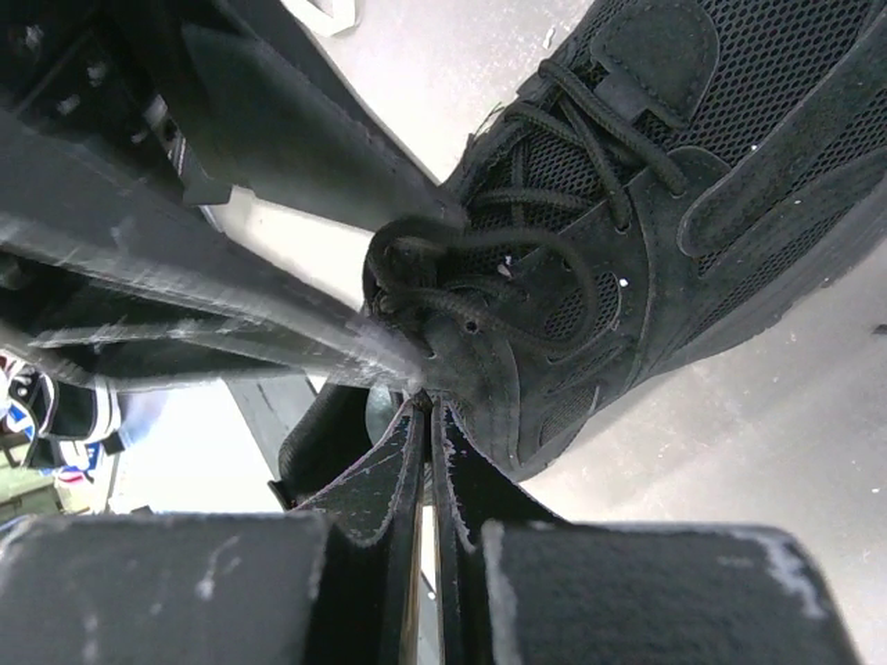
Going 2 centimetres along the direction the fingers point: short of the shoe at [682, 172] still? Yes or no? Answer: Yes
